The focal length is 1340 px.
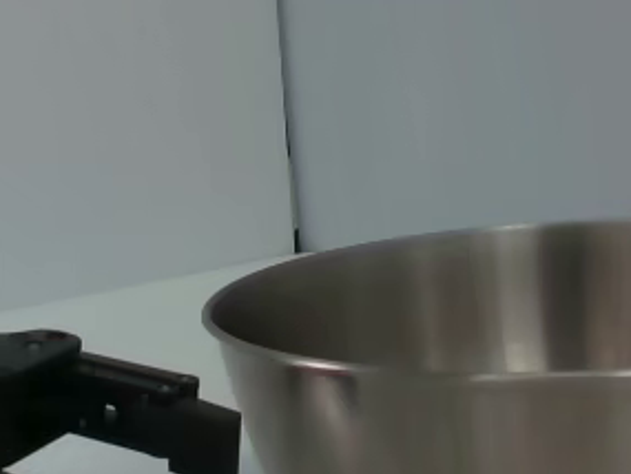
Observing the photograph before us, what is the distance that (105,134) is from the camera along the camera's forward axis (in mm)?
928

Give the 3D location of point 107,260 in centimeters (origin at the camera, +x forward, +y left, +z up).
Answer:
(94.2, 14.7, -1.6)

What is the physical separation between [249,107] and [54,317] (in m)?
0.224

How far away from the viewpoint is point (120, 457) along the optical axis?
1.853 feet

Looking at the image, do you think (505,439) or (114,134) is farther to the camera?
(114,134)

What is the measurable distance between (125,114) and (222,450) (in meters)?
0.623

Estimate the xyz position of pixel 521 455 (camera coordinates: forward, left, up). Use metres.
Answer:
(0.315, -0.047, -0.051)

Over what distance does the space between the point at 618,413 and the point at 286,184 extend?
0.720 m

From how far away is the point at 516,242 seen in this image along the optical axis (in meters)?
0.486

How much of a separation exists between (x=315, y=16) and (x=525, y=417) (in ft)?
2.237

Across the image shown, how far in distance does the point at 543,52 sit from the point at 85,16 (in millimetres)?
311

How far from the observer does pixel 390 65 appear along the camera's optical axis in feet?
2.983

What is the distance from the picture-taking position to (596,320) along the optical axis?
0.474 metres

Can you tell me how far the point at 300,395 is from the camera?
34.4 cm

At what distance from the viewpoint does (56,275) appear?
36.31 inches

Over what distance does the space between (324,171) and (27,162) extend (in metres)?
0.222

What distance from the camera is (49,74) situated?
89.9 cm

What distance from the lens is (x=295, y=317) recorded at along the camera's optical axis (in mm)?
456

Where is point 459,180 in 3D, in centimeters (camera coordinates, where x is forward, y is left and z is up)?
(88.2, -9.3, 3.6)

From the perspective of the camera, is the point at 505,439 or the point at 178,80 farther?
the point at 178,80
